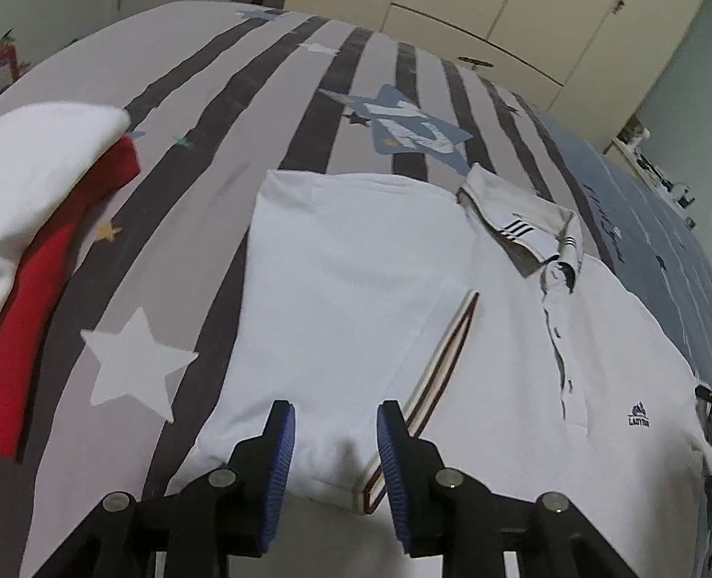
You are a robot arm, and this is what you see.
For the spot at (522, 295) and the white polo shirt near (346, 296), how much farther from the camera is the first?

58 mm

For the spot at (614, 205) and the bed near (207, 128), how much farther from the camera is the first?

256 mm

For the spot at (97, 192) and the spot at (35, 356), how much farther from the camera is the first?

74 mm

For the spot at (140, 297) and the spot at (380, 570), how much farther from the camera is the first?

47 mm

